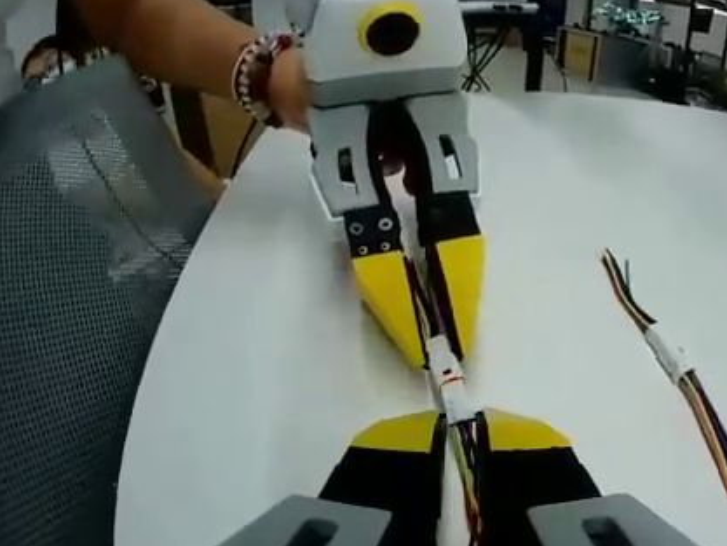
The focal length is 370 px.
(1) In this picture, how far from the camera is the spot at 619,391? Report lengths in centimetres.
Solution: 12.8 centimetres
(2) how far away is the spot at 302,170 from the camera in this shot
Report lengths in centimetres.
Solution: 34.2 centimetres
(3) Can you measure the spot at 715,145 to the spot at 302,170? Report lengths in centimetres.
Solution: 56.6 centimetres
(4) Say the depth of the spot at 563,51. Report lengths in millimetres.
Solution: 3536 millimetres
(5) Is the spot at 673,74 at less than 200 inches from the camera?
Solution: Yep
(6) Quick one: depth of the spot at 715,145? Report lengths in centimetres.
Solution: 32.4 centimetres
